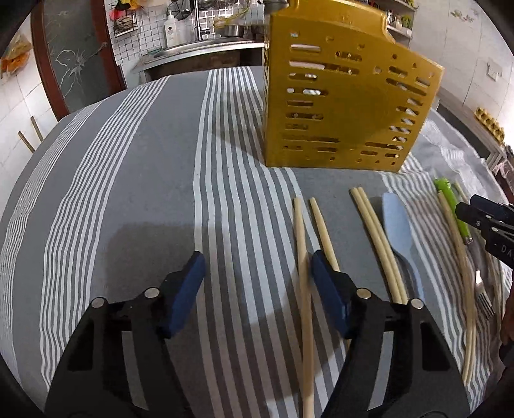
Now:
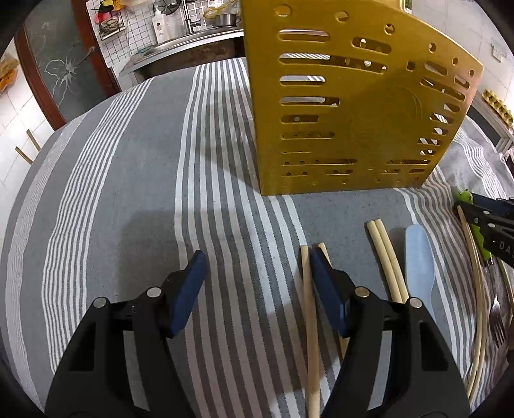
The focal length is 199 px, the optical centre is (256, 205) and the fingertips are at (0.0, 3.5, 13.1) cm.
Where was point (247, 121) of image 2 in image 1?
[255, 115]
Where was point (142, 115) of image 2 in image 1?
[160, 106]
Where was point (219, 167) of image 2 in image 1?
[232, 145]
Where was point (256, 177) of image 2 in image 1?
[262, 154]
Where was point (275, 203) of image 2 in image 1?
[277, 172]
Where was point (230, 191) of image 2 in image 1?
[241, 163]
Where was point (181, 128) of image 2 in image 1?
[199, 116]
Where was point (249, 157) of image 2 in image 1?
[256, 140]
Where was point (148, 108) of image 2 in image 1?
[167, 100]
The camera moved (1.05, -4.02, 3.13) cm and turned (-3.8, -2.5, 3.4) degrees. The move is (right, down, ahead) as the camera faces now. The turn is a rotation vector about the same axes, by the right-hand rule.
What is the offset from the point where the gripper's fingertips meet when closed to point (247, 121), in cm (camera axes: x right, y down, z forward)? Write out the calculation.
Match in image 1: (255, 115)
Lens distortion: too large to triangulate
Estimated depth: about 18.9 cm
Right of the camera: about -0.9 cm
Down from the camera: about -8.6 cm
Offset = (right, down, depth) - fingertips = (-0.9, -8.6, 18.9) - (0.0, 3.5, 13.1) = (-0.9, -12.1, 5.8) cm
Between the fingers? no
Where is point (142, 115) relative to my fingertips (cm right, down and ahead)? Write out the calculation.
Match in image 1: (160, 106)
Lens distortion: too large to triangulate
Estimated depth: about 22.0 cm
Right of the camera: about -15.7 cm
Down from the camera: about -12.3 cm
Offset = (right, down, depth) - fingertips = (-15.7, -12.3, 22.0) - (0.0, 3.5, 13.1) = (-15.7, -15.8, 8.9) cm
Between the fingers? no
